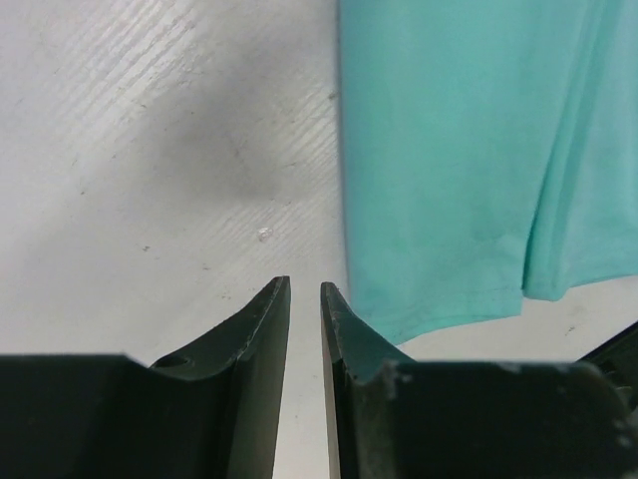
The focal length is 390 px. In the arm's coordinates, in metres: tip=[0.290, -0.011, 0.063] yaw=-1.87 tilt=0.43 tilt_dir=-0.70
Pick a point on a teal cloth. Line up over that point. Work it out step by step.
Teal cloth: at (490, 110)
Where the gripper would land: (290, 229)
Gap right in the picture ≈ 0.096 m
Gap up in the picture ≈ 0.055 m
Picture right, in the arm's axes = (cos(yaw), sin(yaw)) = (cos(-1.87), sin(-1.87)) = (-0.295, -0.956)
Picture up, in the arm's axes = (-sin(yaw), cos(yaw)) = (0.956, -0.295)
Move = gap right × picture right + gap up × picture up = 0.096 × (-0.295, -0.956) + 0.055 × (0.956, -0.295) = (0.024, -0.108) m
New position = tip + move = (0.290, -0.011) + (0.024, -0.108) = (0.314, -0.119) m
Distance to move = √(0.024² + (-0.108)²) = 0.111 m
Lined up before the move (within 0.02 m)? 0.111 ≥ 0.02, so no
